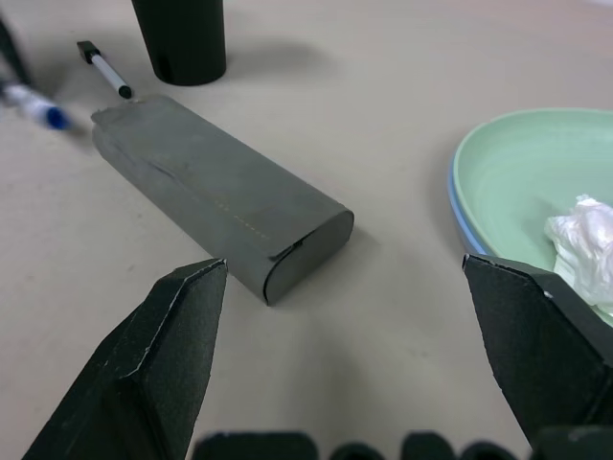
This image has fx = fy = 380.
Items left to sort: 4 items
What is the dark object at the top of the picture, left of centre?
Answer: It looks like the lower part of a black cup that narrows towards its base.
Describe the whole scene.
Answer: A pale tabletop holds a grey case, a dark cup, markers and a stack of plates with something crumpled on top. Two black gripper fingers reach in from the bottom of the view.
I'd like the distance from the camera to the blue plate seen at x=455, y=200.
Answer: Around 6.7 inches.
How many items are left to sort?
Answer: 4 items
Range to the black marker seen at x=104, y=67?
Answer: The black marker seen at x=104, y=67 sits about 10.5 inches away.
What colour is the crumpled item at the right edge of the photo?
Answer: The crumpled item is white.
